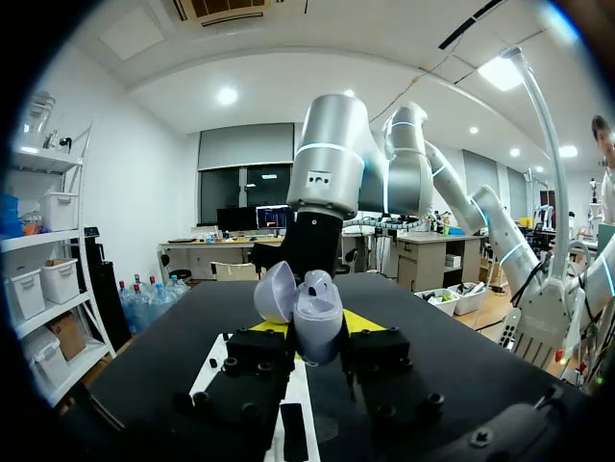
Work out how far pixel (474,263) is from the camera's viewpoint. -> 172cm
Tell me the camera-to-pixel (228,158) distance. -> 270cm
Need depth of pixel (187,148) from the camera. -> 256cm
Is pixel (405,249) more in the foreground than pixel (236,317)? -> no
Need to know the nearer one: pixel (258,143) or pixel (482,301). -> pixel (482,301)
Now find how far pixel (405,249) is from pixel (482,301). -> 95cm
